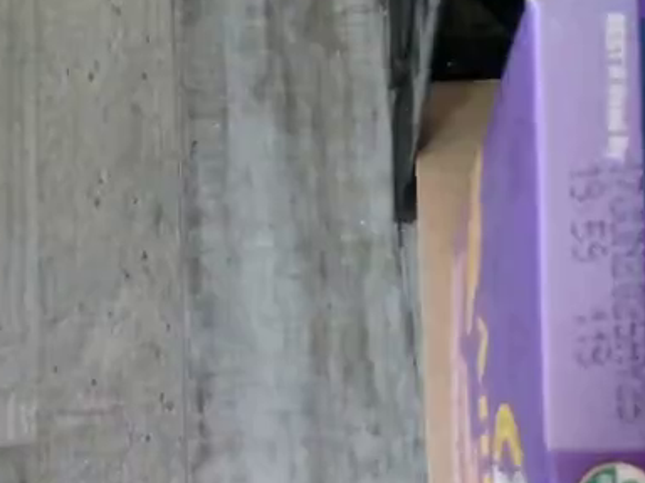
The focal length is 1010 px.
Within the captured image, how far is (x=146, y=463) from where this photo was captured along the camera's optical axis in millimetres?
387

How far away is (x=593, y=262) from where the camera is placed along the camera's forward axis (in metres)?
0.121

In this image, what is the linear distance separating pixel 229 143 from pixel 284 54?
1.69 inches

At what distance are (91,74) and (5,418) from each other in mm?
141

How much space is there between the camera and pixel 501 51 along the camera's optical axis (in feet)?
1.039

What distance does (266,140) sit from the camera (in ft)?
1.346

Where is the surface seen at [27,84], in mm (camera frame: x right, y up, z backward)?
(-118, 63, -416)

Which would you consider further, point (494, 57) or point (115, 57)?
point (115, 57)

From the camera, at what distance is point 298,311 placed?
39.7 centimetres

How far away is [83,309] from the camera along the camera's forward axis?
399 mm

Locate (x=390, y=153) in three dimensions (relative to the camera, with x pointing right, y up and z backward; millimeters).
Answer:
(27, 35, -409)

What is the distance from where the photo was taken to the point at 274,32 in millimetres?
418

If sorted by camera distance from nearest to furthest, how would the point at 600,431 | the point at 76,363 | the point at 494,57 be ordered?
the point at 600,431, the point at 494,57, the point at 76,363

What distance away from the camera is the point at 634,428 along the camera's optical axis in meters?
0.117

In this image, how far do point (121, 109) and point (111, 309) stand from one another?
8.1 centimetres

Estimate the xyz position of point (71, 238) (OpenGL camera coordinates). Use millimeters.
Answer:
(-99, 1, -404)

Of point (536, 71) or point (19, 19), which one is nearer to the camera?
point (536, 71)

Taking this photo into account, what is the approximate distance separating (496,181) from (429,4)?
0.086 metres

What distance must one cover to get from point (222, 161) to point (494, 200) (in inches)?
10.01

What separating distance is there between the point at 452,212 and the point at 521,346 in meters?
0.193

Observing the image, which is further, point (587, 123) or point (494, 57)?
point (494, 57)

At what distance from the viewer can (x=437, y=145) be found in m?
0.331

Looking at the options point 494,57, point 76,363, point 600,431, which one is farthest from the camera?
point 76,363
